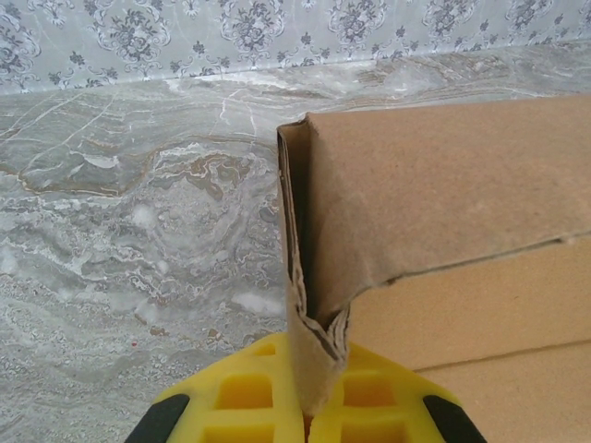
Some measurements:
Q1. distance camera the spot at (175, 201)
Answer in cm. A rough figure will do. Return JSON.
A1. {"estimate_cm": 28}

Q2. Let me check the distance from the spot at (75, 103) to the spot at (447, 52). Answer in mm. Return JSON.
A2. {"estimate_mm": 433}

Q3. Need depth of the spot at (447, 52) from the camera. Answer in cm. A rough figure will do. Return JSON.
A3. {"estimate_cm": 46}

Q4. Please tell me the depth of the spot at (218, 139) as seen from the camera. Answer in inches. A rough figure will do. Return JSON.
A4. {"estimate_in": 13}

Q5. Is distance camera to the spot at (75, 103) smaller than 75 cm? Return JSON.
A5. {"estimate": true}

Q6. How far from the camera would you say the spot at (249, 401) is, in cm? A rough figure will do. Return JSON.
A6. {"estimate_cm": 7}

